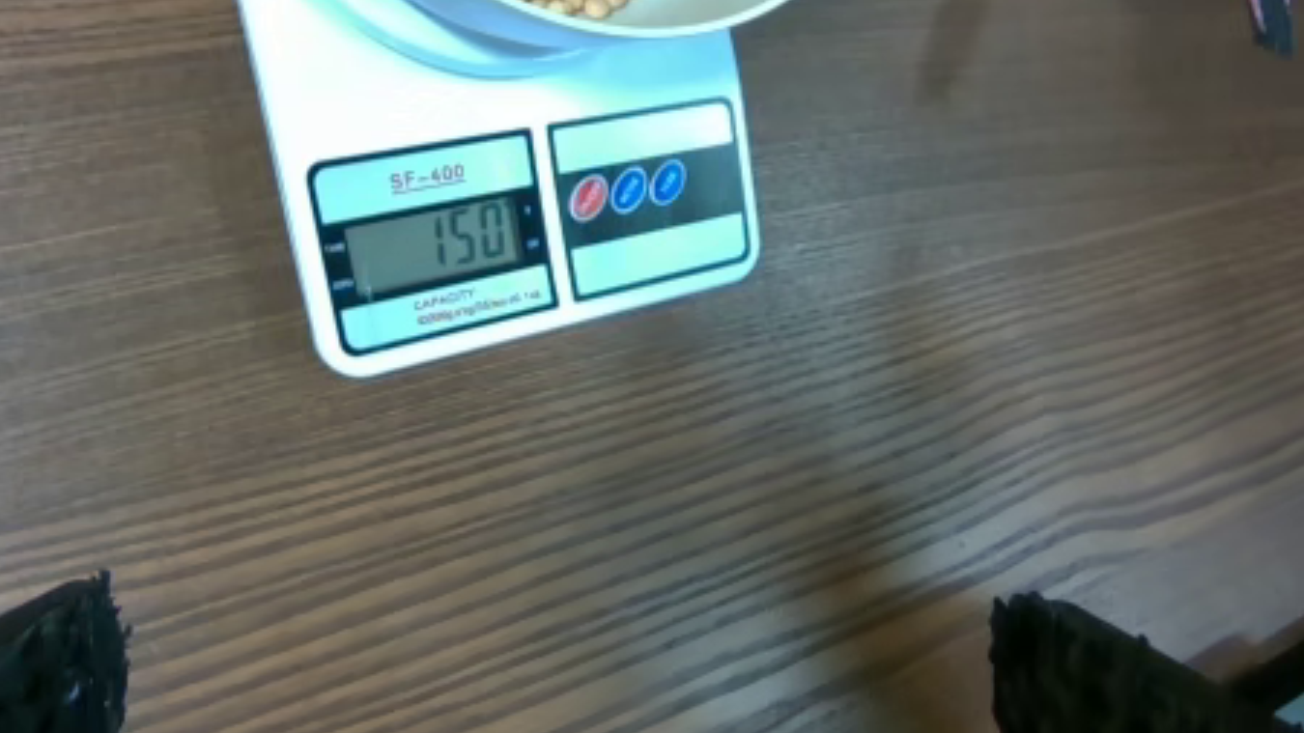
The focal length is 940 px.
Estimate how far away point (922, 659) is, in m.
0.370
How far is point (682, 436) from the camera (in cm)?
32.7
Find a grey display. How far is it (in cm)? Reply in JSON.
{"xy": [447, 244], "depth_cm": 27.6}
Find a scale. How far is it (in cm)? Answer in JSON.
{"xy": [517, 178], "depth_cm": 28.2}
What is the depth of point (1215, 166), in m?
0.448
